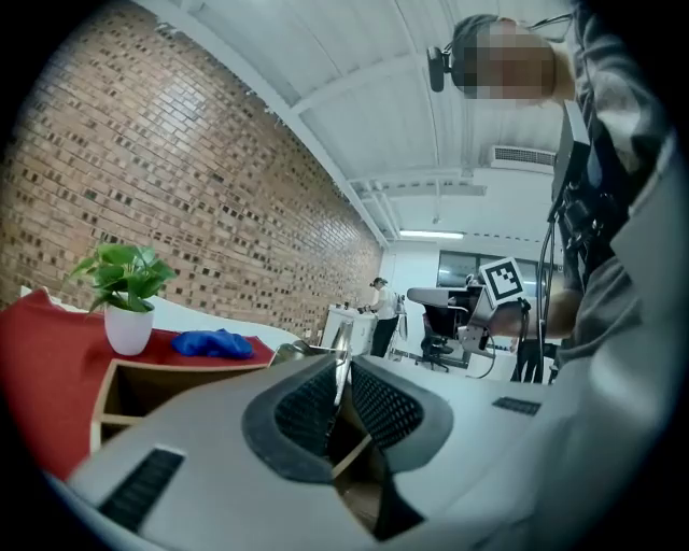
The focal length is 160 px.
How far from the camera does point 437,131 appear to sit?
5.109ft

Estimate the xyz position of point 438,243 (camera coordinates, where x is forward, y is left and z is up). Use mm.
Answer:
(4300, -2671, 839)

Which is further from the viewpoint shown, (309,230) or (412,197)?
(412,197)

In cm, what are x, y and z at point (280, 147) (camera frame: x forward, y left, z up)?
(147.2, 72.2, 138.1)

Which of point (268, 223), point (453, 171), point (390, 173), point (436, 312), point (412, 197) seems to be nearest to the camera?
point (436, 312)

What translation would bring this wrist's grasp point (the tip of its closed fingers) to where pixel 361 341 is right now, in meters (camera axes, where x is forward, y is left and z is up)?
(2.595, -0.258, -1.148)

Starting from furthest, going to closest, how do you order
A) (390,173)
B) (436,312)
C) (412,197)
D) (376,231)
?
(376,231) → (412,197) → (390,173) → (436,312)

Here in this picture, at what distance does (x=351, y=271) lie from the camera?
3.230 metres

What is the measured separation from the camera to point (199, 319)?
38.15 inches

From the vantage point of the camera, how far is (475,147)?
5.029ft

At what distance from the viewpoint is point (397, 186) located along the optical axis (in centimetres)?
290.3

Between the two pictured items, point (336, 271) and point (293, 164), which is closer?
point (293, 164)

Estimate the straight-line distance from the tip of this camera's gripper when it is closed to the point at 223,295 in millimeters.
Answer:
1567

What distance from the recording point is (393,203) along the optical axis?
11.364 ft

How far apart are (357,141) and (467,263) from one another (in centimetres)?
407.6

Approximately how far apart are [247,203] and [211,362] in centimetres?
147.1

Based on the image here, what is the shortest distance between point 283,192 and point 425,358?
4406 millimetres

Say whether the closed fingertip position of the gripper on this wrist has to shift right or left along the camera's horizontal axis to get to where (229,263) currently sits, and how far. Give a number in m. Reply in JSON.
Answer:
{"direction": "left", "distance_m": 1.023}

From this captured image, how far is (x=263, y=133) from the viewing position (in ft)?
4.130

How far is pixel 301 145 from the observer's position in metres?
1.722

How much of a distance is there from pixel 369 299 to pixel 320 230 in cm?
258.4

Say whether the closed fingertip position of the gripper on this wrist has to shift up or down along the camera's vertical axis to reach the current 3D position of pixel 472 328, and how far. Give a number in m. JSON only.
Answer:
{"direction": "down", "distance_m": 0.039}

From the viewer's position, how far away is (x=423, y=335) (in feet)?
12.635

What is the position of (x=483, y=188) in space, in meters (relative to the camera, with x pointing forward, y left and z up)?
(1.841, -2.056, 1.254)

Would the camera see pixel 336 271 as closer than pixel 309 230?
No

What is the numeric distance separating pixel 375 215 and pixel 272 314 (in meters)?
3.432

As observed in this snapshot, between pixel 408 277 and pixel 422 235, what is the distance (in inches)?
51.70
